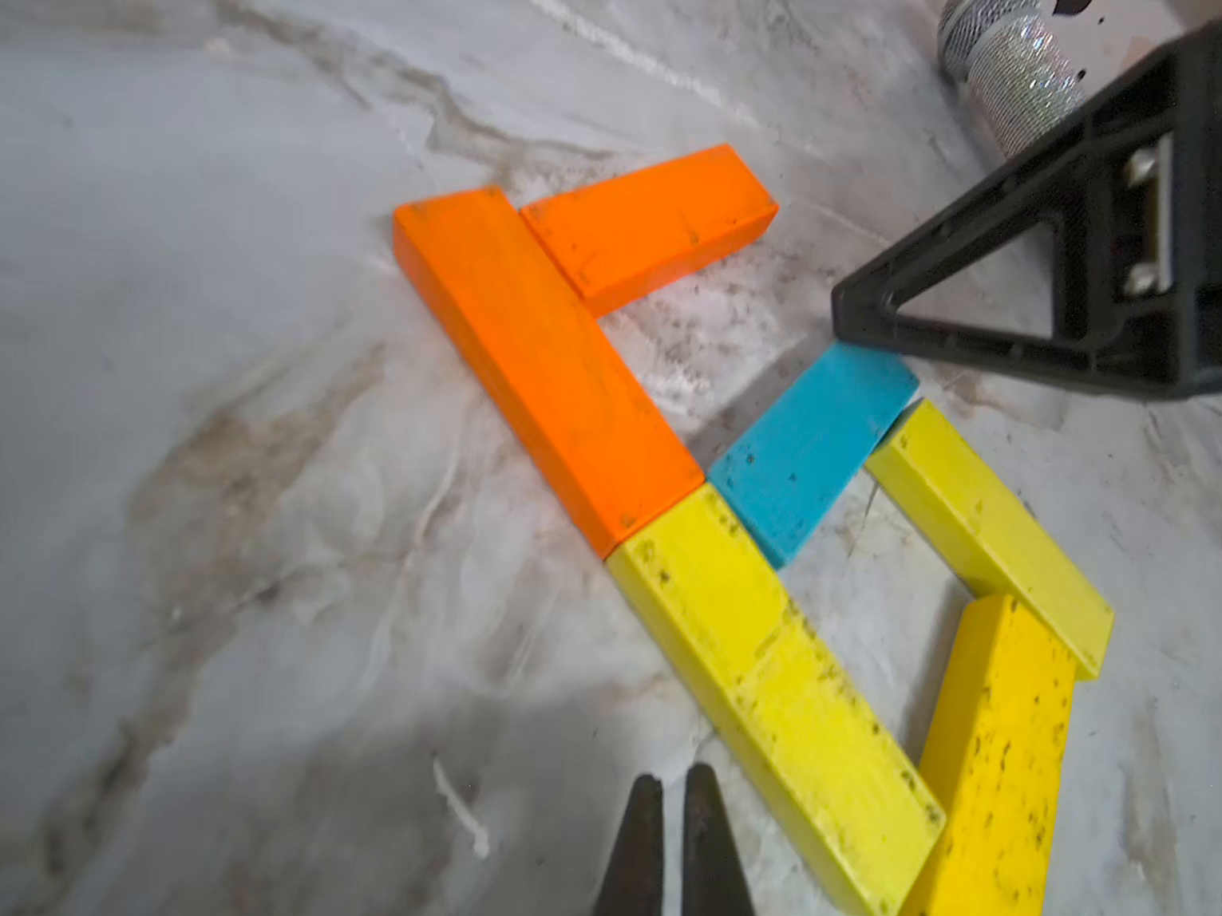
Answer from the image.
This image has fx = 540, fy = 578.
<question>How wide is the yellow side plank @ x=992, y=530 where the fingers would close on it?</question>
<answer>The yellow side plank @ x=992, y=530 measures 0.031 metres across.</answer>
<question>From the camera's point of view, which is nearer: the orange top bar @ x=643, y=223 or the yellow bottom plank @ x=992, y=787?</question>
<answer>For the orange top bar @ x=643, y=223 versus the yellow bottom plank @ x=992, y=787, closer to the camera is the yellow bottom plank.</answer>
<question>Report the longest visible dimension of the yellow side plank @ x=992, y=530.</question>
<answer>Lengthwise, the yellow side plank @ x=992, y=530 comes in at around 0.091 metres.</answer>
